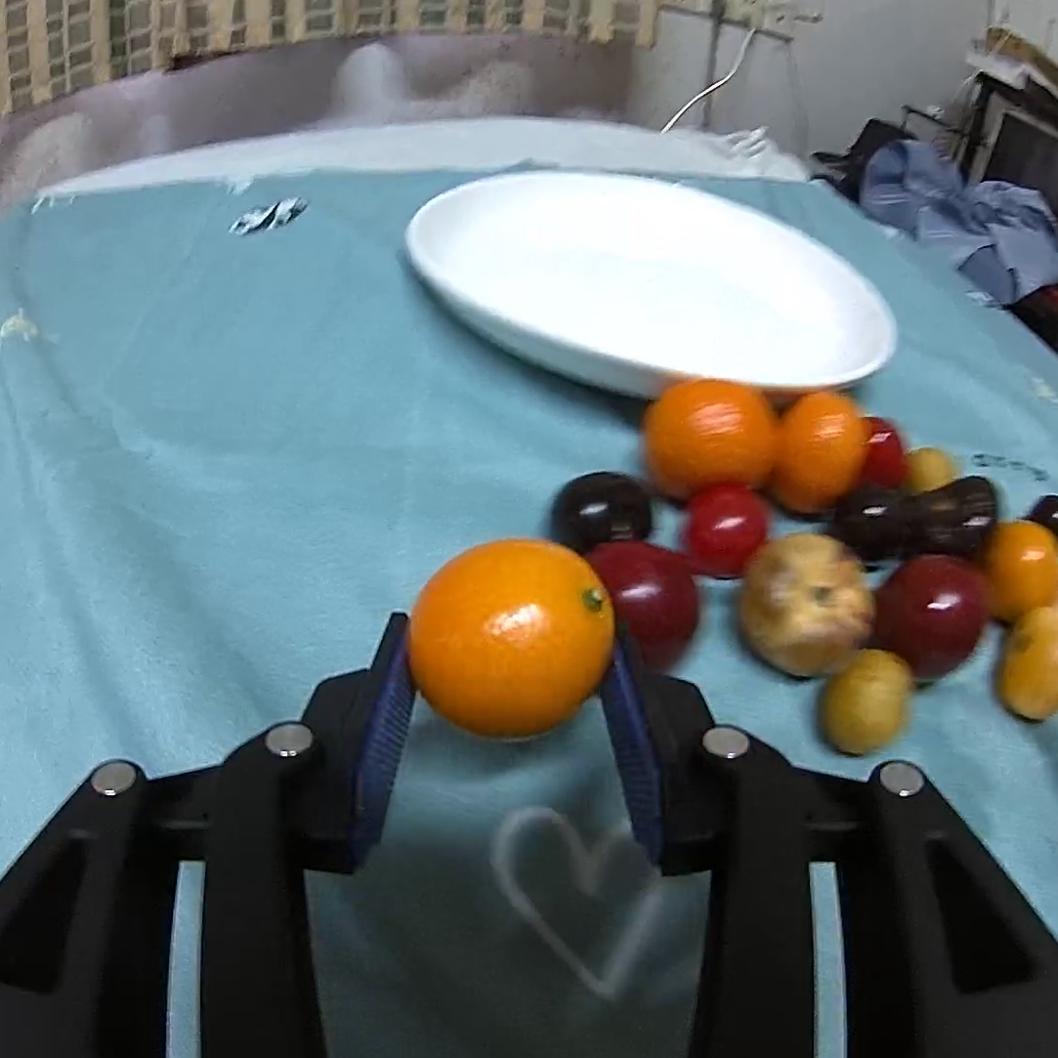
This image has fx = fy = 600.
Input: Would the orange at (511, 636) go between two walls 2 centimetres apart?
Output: no
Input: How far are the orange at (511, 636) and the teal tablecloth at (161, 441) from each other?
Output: 17.5 centimetres
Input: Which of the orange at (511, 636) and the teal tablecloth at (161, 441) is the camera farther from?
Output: The teal tablecloth is the more distant one.
